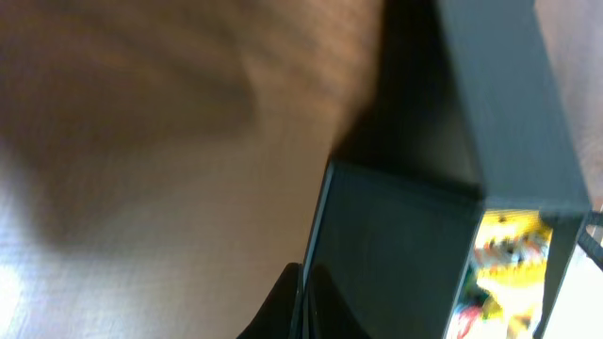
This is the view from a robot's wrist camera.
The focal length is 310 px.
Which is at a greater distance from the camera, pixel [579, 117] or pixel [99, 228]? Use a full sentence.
Between pixel [579, 117] and pixel [99, 228], the object deeper in the scene is pixel [579, 117].

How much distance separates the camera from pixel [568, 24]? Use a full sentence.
Looking through the camera, pixel [568, 24] is about 34.2cm away.

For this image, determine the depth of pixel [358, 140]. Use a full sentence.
The distance between the lens and pixel [358, 140] is 17.8cm.

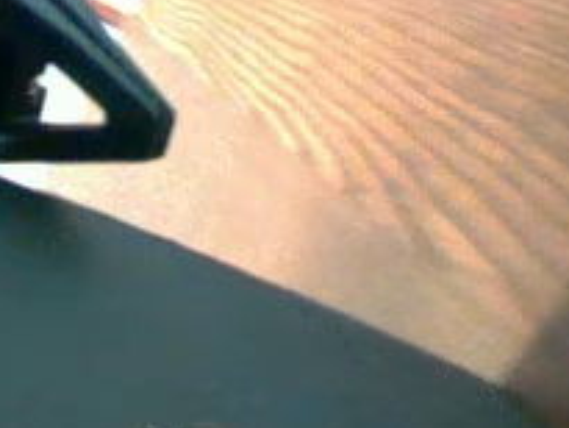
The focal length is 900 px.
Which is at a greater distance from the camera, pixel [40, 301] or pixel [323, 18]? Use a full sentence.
Between pixel [40, 301] and pixel [323, 18], the object deeper in the scene is pixel [323, 18].

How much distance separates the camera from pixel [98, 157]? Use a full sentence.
Looking through the camera, pixel [98, 157] is about 23.9cm away.

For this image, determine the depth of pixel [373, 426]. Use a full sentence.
The distance between the lens and pixel [373, 426] is 26.8cm.

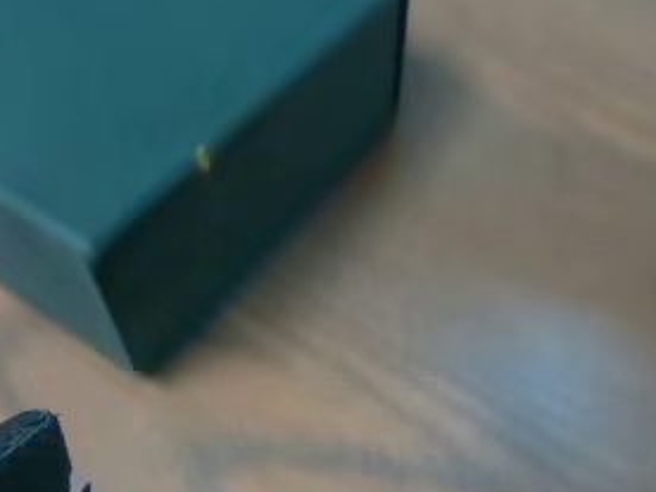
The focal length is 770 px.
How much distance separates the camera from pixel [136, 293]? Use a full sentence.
Looking through the camera, pixel [136, 293] is about 26.4cm away.

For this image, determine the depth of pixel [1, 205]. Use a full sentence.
The distance between the lens and pixel [1, 205] is 24.8cm.

